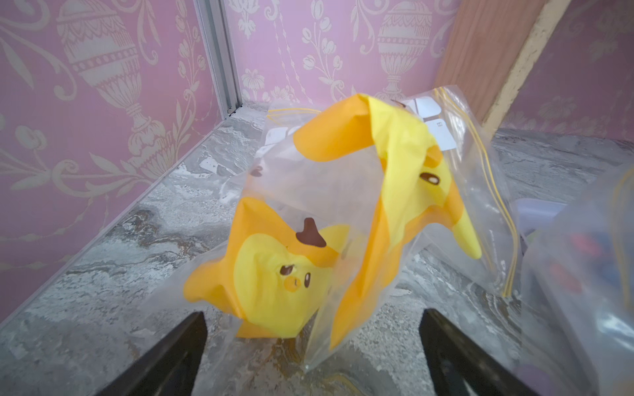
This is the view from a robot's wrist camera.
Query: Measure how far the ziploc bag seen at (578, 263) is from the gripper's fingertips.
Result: Around 24.2 centimeters.
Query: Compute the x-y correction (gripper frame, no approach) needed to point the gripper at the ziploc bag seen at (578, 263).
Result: 22.3 centimeters to the right, 4.5 centimeters down.
